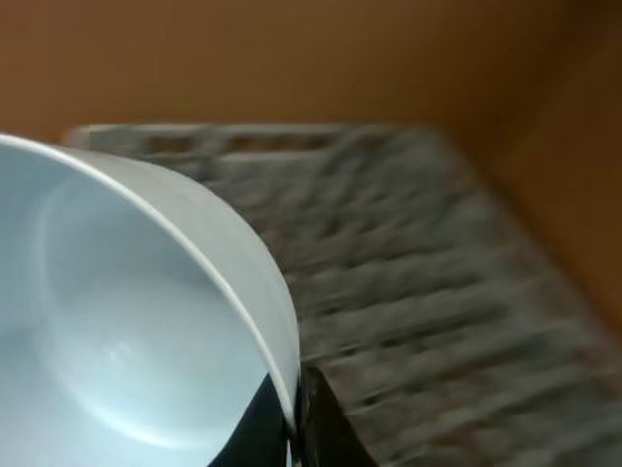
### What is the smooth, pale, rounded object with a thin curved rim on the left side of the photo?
A bowl or cup

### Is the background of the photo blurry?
Yes, it is blurry.

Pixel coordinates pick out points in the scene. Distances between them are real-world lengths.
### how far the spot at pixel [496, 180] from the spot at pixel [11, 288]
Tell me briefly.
Just about 0.810 m.

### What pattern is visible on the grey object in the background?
It has a series of parallel slats or ridges with gaps between them.

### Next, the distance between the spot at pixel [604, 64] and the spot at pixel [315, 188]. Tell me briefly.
0.468 m or so.

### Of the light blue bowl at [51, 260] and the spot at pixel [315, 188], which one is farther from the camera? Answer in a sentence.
The spot at pixel [315, 188] lies farther out.

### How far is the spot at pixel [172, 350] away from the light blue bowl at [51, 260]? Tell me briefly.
Best guess: 0.050 m.

